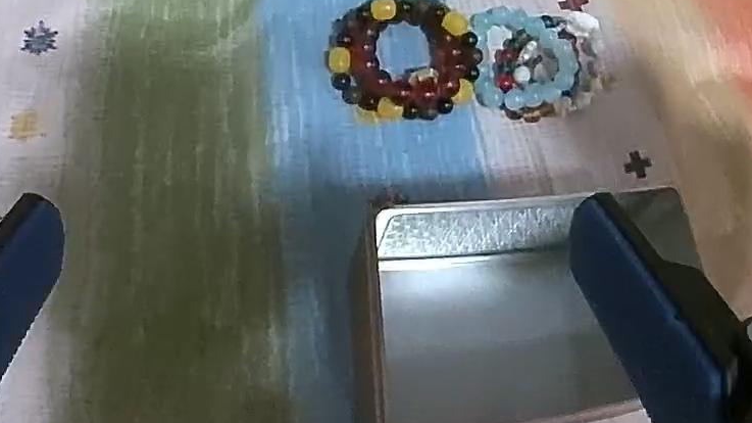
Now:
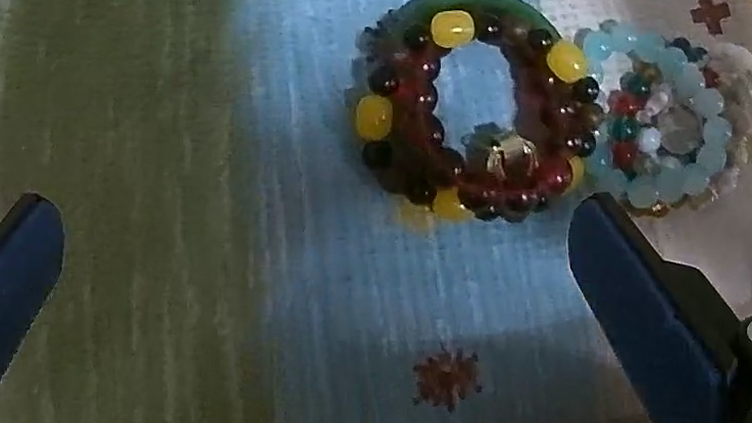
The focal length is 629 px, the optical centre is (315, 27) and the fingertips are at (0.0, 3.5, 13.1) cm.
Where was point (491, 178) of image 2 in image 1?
[410, 88]
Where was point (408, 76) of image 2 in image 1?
[359, 36]
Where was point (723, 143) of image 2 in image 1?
[573, 72]
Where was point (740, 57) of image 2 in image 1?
[587, 22]
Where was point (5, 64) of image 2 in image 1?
[119, 39]
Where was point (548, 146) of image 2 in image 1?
[446, 73]
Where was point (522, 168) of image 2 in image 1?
[428, 83]
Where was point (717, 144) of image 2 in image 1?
[568, 73]
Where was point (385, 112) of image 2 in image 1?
[345, 56]
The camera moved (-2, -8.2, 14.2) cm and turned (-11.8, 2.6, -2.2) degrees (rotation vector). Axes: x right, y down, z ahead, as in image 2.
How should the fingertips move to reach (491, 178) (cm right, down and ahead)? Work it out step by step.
In image 1: (410, 88)
Lens distortion: small
With the camera's turn undone = (410, 88) rotated by (11.8, -2.6, 2.2) degrees = (381, -39)
Shift in y = -39 - 178 = -217 px
Pixels from centre = -39 - 27 = -66 px
Depth = (focal length × move down - pixels from centre × move ahead) / shift = (629 × (-8.2) - (-66) × 14.2) / (-217) = (-5157.8 - (-937.2)) / (-217) = -4220.6 / (-217) = 19.4 cm
Right of the camera ≈ 5.7 cm
Down from the camera ≈ 4.9 cm
Offset = (right, down, depth) - fingertips = (5.7, 4.9, 19.4) - (0.0, 3.5, 13.1) = (5.7, 1.4, 6.3) cm
If I closed now, would that point be between the fingertips? no
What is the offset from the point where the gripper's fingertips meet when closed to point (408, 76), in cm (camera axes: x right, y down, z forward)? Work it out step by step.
In image 1: (359, 36)
Lens distortion: small
With the camera's turn undone = (359, 36) rotated by (11.8, -2.6, 2.2) degrees = (333, -94)
Shift in y = -94 - 76 = -170 px
Pixels from centre = -94 - 27 = -121 px
Depth = (focal length × move down - pixels from centre × move ahead) / shift = (629 × (-8.2) - (-121) × 14.2) / (-170) = (-5157.8 - (-1718.2)) / (-170) = -3439.6 / (-170) = 20.2 cm
Right of the camera = (x - centre x) × depth / focal length = (408 - 315) × 20.2 / 629 = 3.0 cm
Down from the camera = (y - centre y) × depth / focal length = (76 - 27) × 20.2 / 629 = 1.6 cm
Offset = (right, down, depth) - fingertips = (3.0, 1.6, 20.2) - (0.0, 3.5, 13.1) = (3.0, -1.9, 7.1) cm
If I closed now, would that point be between the fingertips? no
